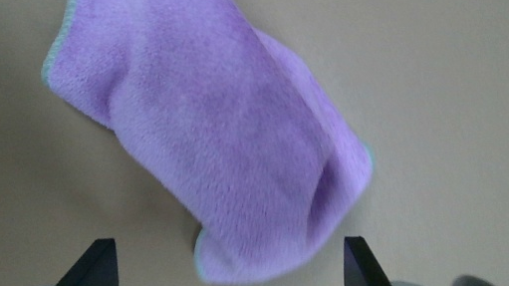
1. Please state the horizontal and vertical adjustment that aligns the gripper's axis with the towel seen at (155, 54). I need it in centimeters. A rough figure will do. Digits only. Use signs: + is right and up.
(-4, 8)
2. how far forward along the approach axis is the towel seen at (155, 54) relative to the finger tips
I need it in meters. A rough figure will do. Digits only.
0.04
